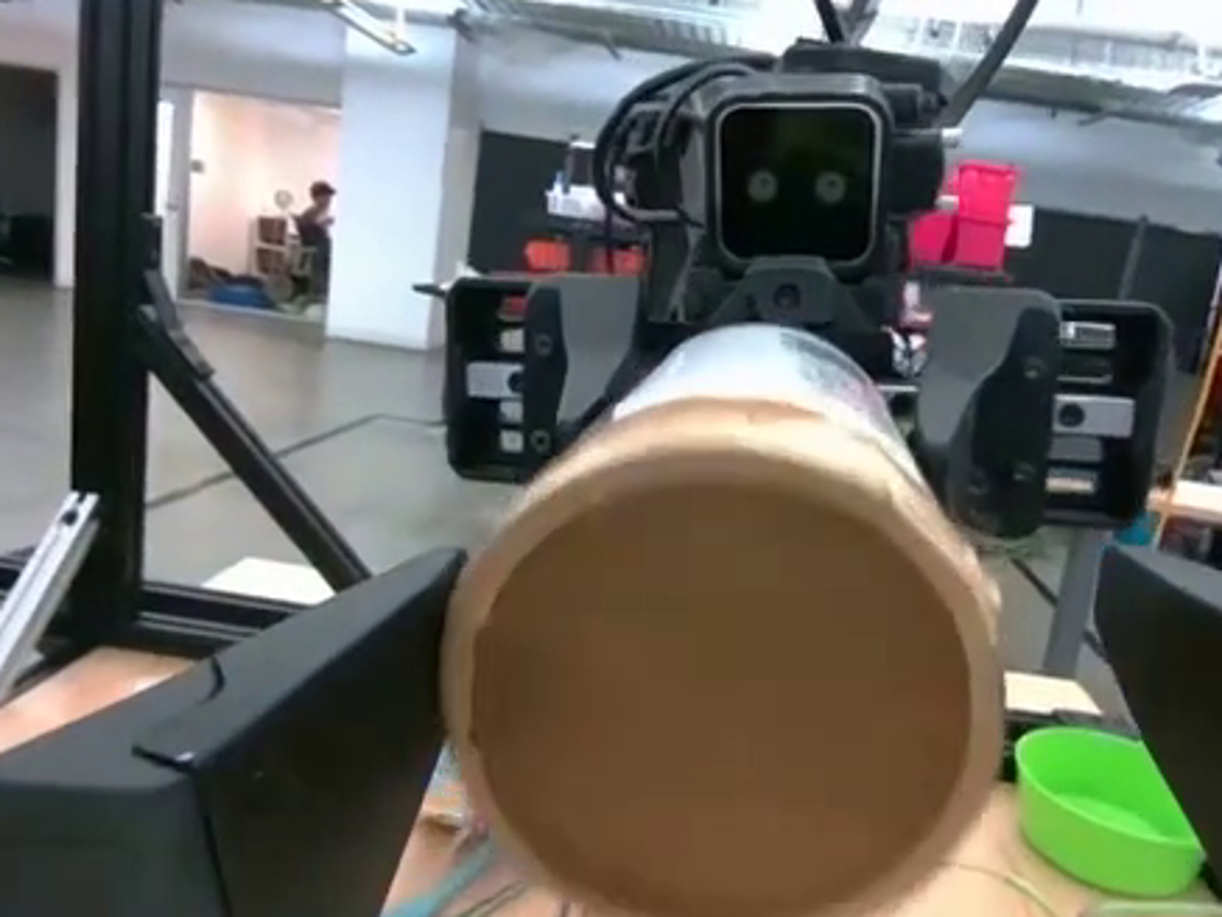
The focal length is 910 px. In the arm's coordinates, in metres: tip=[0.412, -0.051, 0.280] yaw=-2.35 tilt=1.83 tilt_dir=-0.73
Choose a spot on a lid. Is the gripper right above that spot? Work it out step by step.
Lid: pixel (720, 630)
Spot straight below the gripper: (781, 580)
Gap right in the image: about -0.008 m
Gap up in the image: about -0.015 m
Image right, in the arm's axes = (cos(yaw), sin(yaw)) = (cos(-2.35), sin(-2.35)) = (-0.703, -0.711)
Image up, in the arm's axes = (-sin(yaw), cos(yaw)) = (0.711, -0.703)
Move = gap right * image right + gap up * image up = -0.008 * (-0.703, -0.711) + (-0.015) * (0.711, -0.703) = (-0.005, 0.016) m
New position = tip + move = (0.412, -0.051) + (-0.005, 0.016) = (0.407, -0.035) m
Distance to move = sqrt((-0.005)^2 + 0.016^2) = 0.017 m
Lined up (within 0.02 m)? 0.017 < 0.02, so yes
